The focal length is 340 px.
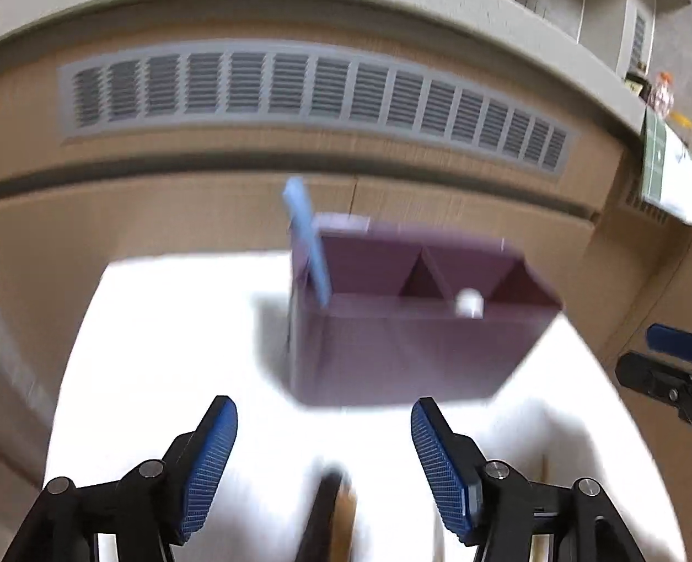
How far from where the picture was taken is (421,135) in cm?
32.4

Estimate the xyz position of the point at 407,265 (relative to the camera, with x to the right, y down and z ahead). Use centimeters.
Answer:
(4.6, -1.2, 24.8)

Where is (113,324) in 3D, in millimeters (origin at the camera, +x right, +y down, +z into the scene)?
(-203, 34, 246)

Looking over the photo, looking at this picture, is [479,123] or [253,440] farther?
[479,123]

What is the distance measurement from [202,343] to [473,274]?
22.8 centimetres

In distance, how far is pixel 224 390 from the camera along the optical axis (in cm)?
22.4

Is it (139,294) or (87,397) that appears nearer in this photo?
(87,397)

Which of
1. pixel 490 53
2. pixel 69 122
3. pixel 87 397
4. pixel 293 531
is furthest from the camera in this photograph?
pixel 490 53

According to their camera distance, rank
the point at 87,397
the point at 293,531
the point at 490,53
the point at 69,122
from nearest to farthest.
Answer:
the point at 293,531 < the point at 87,397 < the point at 69,122 < the point at 490,53

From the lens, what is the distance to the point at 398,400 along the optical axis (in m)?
0.23

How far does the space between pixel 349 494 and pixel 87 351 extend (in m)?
0.23

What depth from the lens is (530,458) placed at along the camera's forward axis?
0.22 meters

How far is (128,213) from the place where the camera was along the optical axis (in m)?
0.29

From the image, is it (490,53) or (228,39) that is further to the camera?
(490,53)

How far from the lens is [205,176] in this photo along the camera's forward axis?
302 mm

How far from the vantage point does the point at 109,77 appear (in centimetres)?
20.7

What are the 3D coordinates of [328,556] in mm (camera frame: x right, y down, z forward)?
(-7, 155, 145)

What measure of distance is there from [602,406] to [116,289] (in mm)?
523

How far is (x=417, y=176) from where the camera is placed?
1.192ft

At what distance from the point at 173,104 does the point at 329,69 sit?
0.14 meters

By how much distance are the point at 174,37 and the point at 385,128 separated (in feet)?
0.71

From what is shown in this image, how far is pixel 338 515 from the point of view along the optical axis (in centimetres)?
16.6

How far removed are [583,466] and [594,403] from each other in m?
0.09
